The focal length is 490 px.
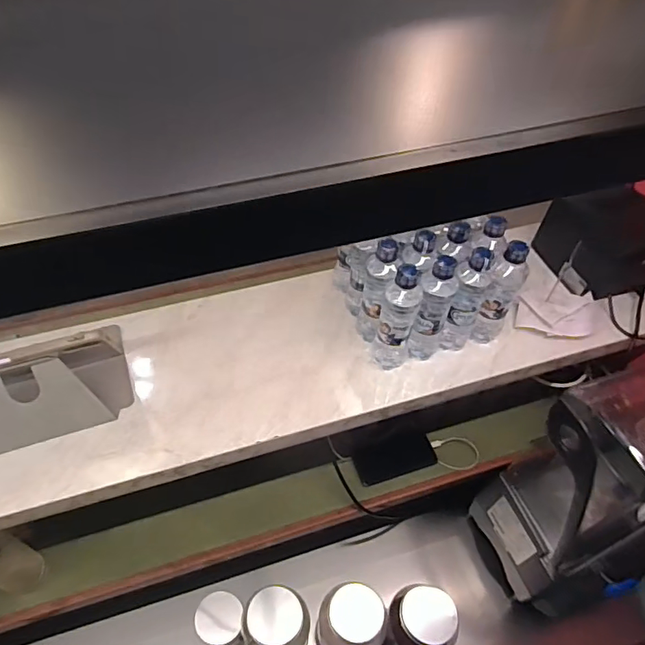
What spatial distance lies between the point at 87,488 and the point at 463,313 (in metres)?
0.619

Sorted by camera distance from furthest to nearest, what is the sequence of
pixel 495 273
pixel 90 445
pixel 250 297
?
pixel 250 297
pixel 495 273
pixel 90 445

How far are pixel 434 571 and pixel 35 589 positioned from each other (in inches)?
39.09

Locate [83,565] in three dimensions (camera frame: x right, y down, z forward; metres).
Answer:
(-0.445, 0.456, 0.838)

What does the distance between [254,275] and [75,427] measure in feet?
2.183

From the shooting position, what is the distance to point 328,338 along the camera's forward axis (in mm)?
858

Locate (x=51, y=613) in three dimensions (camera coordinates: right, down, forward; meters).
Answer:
(-0.483, 0.521, 0.791)

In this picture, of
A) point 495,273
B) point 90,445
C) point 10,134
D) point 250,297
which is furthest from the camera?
point 250,297

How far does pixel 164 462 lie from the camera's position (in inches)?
27.22

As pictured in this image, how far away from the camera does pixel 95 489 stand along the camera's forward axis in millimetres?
657

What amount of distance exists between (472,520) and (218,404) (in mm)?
687

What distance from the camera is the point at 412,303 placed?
71.7 centimetres

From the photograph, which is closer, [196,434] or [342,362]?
[196,434]

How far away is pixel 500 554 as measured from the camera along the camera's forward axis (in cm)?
100.0

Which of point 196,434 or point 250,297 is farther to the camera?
point 250,297

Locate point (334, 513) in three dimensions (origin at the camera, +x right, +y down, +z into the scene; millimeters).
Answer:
(21, 368, 894)

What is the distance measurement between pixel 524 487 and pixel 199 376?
0.664 m

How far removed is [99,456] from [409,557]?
38.77 inches

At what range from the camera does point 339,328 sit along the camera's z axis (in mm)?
887

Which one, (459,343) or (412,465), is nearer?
(459,343)

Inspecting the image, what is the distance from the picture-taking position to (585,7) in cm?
56.8

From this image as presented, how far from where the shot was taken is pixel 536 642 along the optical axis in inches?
38.30

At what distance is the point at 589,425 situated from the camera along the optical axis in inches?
27.61
